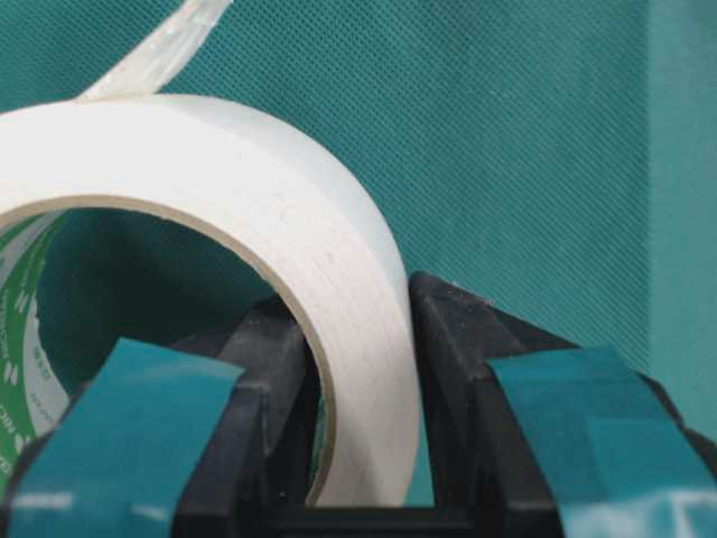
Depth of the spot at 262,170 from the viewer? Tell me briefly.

It's roughly 11 centimeters from the lens.

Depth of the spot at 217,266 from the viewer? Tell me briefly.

It's roughly 18 centimeters from the lens.

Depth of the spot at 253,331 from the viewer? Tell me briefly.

It's roughly 11 centimeters from the lens.

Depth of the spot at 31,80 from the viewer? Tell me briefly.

It's roughly 17 centimeters from the lens.

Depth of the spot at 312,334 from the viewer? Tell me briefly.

It's roughly 11 centimeters from the lens.

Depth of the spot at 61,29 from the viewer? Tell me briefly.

It's roughly 17 centimeters from the lens.

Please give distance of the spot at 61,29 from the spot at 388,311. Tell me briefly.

Approximately 11 centimeters.

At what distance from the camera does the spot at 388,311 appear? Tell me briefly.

I'd say 11 centimeters.

